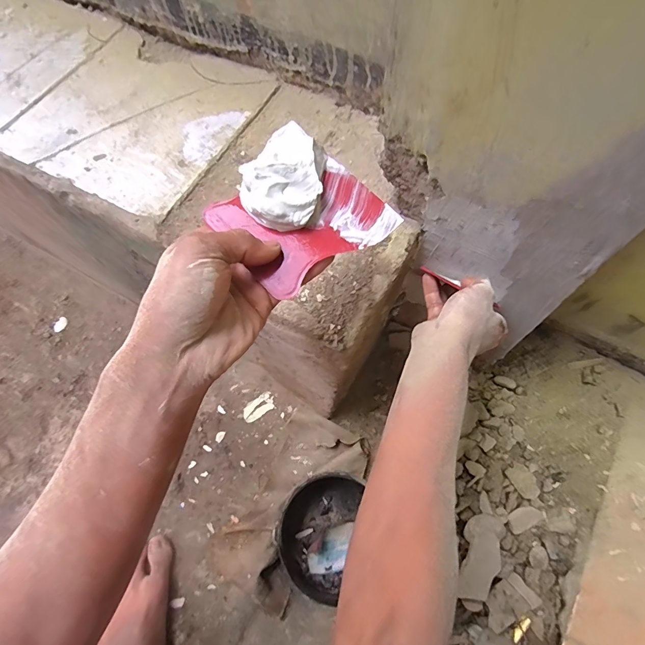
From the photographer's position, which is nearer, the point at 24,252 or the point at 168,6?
the point at 168,6

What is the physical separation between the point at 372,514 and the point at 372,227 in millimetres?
245

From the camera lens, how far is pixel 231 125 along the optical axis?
0.546 metres

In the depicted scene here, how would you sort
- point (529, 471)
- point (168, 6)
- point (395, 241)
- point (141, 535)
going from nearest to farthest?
1. point (141, 535)
2. point (395, 241)
3. point (168, 6)
4. point (529, 471)

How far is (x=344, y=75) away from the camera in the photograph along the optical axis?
521 millimetres

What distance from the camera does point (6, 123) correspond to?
56.4 cm

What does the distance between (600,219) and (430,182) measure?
0.161m

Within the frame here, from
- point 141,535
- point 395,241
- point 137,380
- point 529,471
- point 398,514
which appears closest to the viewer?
point 137,380

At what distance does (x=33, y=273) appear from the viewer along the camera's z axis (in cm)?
82.7

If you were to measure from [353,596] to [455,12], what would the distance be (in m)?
0.451

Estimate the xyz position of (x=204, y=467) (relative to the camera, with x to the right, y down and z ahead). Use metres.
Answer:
(-0.198, 0.244, 0.653)

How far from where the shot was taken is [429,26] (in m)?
0.292

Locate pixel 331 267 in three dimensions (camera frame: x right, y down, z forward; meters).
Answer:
(0.011, -0.065, 0.462)

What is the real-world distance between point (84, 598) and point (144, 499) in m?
0.071

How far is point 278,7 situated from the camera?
48.9cm

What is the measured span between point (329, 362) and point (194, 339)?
24.1 centimetres

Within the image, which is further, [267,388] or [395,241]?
[267,388]

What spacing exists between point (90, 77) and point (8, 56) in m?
0.149

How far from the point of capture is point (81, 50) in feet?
2.037

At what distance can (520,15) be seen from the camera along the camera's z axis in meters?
0.261

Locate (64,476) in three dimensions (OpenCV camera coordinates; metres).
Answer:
(-0.161, 0.096, 0.244)

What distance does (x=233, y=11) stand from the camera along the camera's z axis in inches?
20.75

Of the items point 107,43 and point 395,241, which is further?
point 107,43
